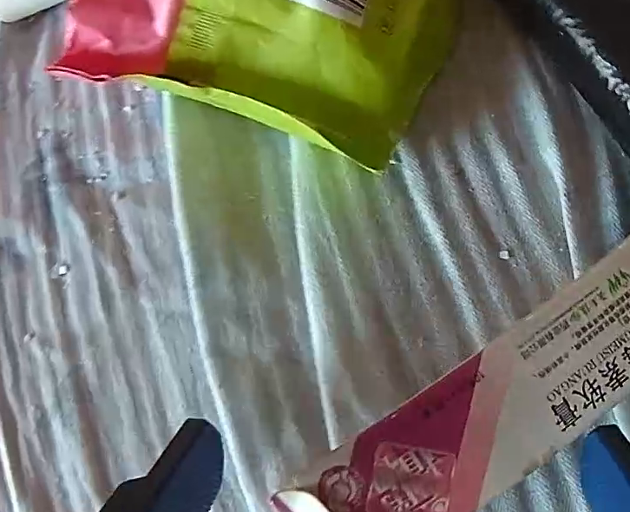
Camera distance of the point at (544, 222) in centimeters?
The depth of the point at (544, 222) is 13.2 cm.
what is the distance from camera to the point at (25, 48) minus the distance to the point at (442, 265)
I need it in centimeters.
The point at (25, 48) sits deeper in the scene than the point at (442, 265), by 5.5 cm.
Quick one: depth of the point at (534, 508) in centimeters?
Relative to the camera, the point at (534, 508) sits at a depth of 11.2 cm.
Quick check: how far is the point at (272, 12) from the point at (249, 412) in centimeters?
The direct distance between the point at (272, 12) and the point at (249, 412) works out to 9.8 cm.
